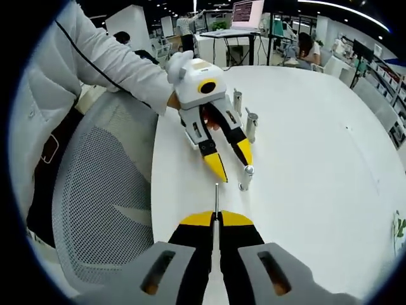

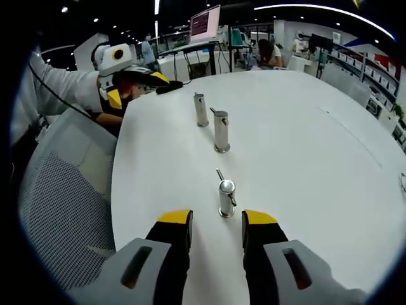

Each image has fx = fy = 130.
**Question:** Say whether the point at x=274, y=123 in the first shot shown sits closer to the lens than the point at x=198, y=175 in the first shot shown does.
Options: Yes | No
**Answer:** No

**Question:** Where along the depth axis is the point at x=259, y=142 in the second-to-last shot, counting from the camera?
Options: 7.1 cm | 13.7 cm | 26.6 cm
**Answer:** 26.6 cm

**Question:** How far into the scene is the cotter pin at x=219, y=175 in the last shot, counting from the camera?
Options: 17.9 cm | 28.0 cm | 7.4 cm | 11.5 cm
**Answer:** 17.9 cm

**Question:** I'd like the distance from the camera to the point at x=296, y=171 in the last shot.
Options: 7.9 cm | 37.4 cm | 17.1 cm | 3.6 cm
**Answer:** 17.1 cm

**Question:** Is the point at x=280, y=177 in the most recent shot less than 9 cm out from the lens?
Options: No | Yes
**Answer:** No

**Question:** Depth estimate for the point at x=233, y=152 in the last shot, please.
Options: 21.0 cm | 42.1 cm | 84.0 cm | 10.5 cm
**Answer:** 21.0 cm

